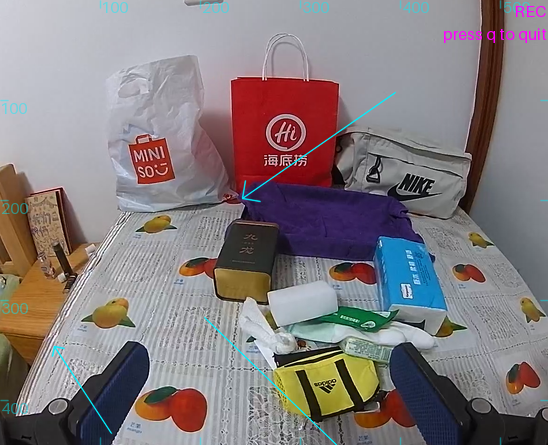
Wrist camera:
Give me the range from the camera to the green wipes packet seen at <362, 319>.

0.314 metres

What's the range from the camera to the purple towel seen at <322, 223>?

0.573 metres

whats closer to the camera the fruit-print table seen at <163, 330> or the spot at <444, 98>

the fruit-print table seen at <163, 330>

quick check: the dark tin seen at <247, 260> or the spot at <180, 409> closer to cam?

the spot at <180, 409>

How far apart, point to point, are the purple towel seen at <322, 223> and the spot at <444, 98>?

0.571 metres

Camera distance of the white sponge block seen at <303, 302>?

0.341 metres

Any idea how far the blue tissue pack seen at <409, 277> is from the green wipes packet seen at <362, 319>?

0.109 metres

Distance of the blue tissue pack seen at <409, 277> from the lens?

0.368 metres

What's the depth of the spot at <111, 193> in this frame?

0.755 metres

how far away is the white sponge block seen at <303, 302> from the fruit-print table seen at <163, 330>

0.192 metres

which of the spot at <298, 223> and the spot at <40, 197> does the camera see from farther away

the spot at <40, 197>

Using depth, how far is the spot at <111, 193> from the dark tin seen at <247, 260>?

0.598 metres

